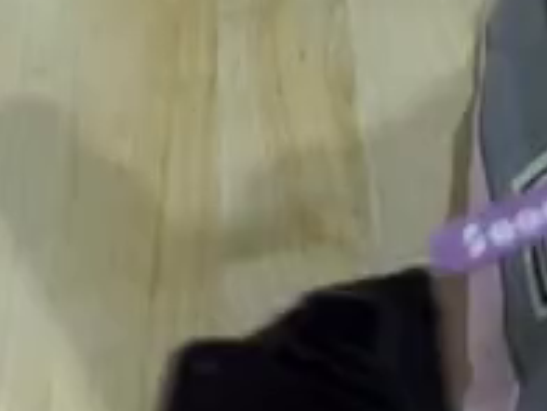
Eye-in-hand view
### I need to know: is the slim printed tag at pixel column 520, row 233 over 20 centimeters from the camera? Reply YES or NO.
NO.

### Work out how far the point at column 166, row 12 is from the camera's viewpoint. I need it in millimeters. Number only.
356

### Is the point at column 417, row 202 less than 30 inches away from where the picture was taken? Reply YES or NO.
YES.

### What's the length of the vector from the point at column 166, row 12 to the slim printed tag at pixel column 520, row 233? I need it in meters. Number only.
0.226

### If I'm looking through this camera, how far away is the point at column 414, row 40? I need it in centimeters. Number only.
34.8

